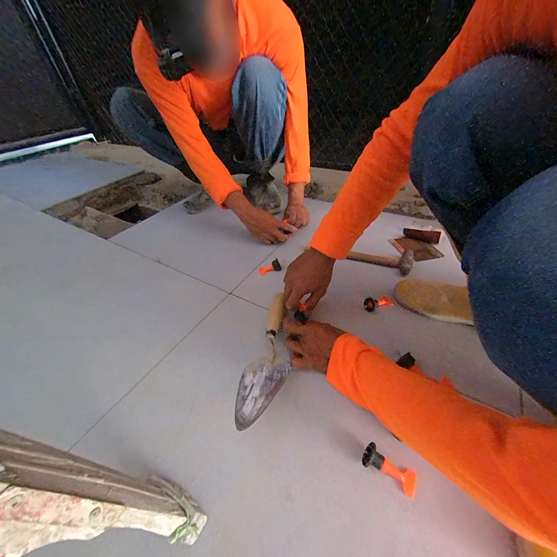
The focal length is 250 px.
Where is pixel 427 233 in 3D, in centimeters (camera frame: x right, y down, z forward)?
(44.1, -13.3, 73.0)

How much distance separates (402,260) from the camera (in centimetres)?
66.8

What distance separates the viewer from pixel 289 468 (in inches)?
14.30

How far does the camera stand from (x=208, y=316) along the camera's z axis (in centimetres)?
59.1

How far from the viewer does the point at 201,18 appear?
0.577 metres

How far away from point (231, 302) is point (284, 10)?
30.25 inches

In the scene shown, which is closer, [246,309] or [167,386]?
[167,386]

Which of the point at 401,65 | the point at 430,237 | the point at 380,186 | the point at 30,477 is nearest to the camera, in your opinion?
the point at 30,477

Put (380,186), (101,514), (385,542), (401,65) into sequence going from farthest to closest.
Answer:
(401,65)
(380,186)
(385,542)
(101,514)

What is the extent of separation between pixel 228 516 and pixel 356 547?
6.50 inches

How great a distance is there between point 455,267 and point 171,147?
3.285 feet

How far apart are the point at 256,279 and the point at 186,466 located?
16.68 inches

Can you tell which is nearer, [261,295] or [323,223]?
[323,223]

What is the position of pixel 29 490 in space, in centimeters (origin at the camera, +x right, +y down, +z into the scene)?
(-17.7, 15.1, 17.6)

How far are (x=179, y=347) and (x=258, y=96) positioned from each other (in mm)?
684

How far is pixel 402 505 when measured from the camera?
12.61 inches

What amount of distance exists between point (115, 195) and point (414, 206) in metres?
1.490

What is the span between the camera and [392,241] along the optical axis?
758 millimetres

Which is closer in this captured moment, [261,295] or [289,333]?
[289,333]

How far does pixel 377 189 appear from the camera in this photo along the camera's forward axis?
44.1cm

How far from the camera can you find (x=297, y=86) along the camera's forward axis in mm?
716

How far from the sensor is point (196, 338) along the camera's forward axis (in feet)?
1.800

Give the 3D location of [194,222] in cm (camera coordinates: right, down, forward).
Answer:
(-33.0, -22.0, 96.7)
